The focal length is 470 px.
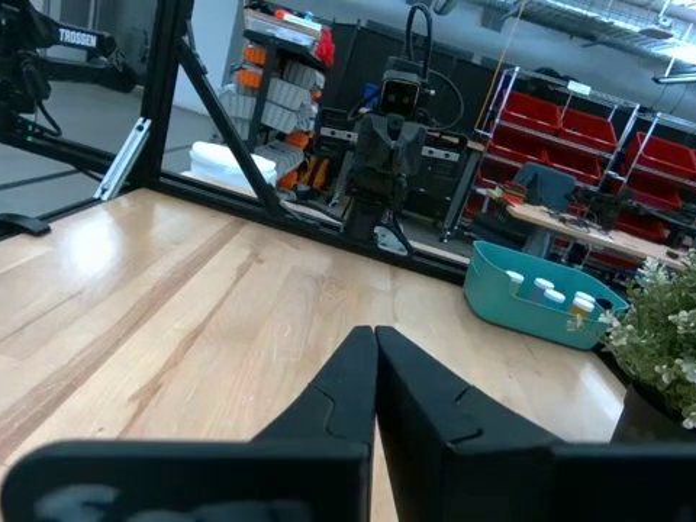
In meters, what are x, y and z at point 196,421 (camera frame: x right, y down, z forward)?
(-0.104, 0.110, 0.314)

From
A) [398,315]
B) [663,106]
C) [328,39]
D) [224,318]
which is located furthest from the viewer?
[663,106]

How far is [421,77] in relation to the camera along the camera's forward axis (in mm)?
610

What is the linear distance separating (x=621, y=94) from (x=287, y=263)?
4894 millimetres

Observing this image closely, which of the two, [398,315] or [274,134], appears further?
[274,134]

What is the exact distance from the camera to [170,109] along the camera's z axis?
72.8cm

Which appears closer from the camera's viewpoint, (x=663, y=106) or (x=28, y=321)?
(x=28, y=321)

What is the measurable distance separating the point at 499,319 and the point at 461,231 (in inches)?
141.58

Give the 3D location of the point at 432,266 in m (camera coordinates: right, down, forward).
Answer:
(0.135, 0.008, 0.765)

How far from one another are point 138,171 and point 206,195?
0.111 metres

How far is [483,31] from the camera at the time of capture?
4519 millimetres

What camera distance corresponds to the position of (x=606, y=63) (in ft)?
14.617

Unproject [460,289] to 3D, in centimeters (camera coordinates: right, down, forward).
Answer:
(17.8, 4.5, 75.9)

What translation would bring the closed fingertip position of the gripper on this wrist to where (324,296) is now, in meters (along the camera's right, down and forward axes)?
(-0.035, 0.024, 0.460)

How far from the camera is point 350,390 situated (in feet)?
0.237

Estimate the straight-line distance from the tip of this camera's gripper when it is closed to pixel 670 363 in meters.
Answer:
0.316

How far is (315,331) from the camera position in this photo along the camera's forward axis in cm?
48.6

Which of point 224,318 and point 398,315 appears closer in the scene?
point 224,318

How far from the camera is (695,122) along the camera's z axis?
172.24 inches

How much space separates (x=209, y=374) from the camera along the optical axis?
364mm

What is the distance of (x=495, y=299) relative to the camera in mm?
637

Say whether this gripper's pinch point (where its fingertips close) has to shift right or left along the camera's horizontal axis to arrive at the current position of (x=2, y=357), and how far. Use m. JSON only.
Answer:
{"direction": "left", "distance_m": 0.244}

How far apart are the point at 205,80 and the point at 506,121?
400.2 cm

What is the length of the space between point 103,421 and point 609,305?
0.662m

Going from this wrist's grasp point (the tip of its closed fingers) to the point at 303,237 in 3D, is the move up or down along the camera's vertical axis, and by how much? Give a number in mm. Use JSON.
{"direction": "up", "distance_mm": 58}

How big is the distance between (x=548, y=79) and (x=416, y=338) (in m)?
4.394

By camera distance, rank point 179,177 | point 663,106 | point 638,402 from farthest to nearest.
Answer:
1. point 663,106
2. point 179,177
3. point 638,402
